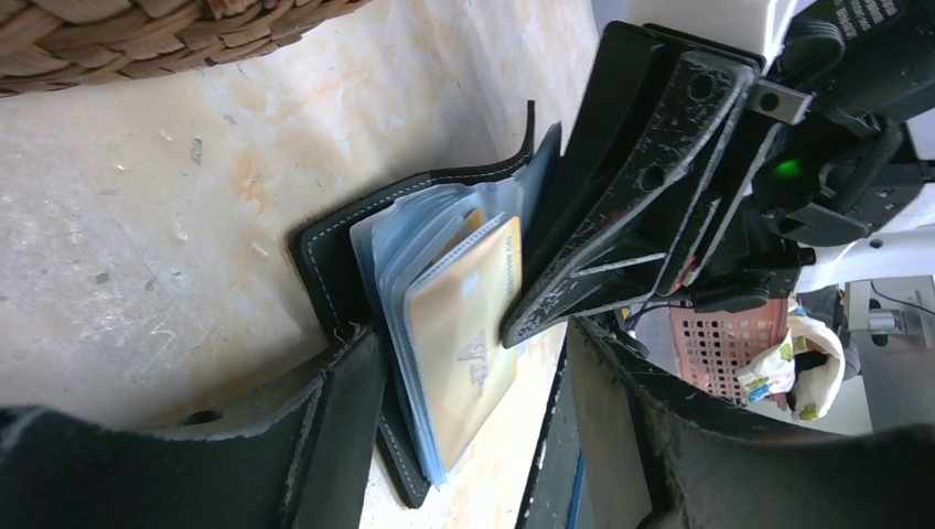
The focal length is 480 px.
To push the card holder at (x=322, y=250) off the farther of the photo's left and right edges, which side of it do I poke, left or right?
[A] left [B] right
[A] left
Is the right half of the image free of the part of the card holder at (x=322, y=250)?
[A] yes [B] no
[A] yes
